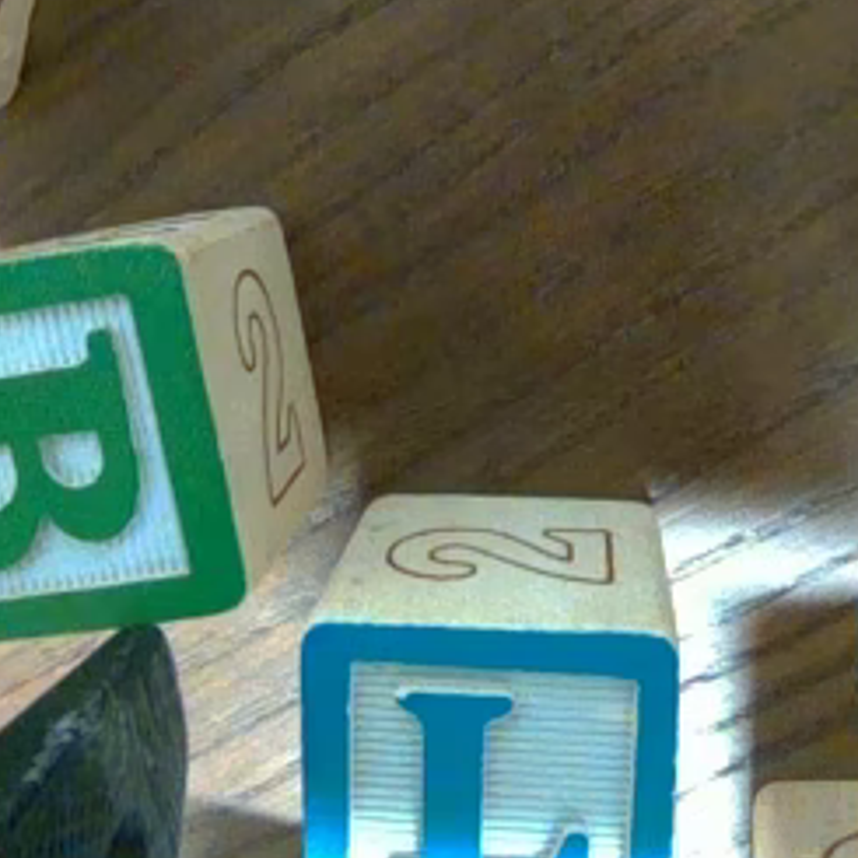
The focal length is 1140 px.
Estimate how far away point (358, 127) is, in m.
0.113
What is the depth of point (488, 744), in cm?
8.8
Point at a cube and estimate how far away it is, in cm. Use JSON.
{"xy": [71, 372], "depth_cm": 8.4}
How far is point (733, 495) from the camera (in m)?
0.115
